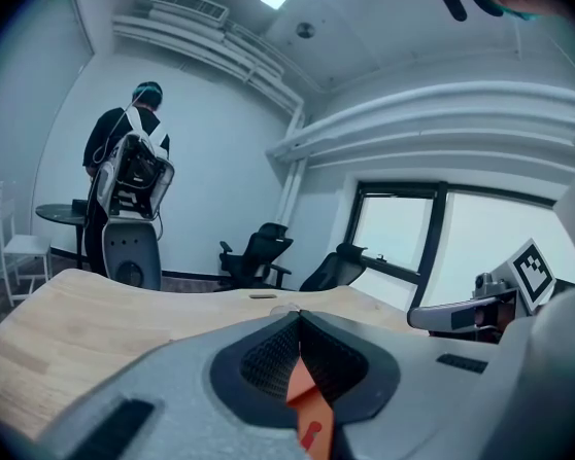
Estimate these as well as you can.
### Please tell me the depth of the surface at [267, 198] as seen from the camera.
approximately 226.3 cm

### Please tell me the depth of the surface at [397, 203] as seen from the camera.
approximately 139.4 cm

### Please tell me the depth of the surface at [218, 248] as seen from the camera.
approximately 194.3 cm

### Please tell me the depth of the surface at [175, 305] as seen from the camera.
approximately 35.7 cm

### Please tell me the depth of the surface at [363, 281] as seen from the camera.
approximately 149.5 cm

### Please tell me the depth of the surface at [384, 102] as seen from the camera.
approximately 79.0 cm

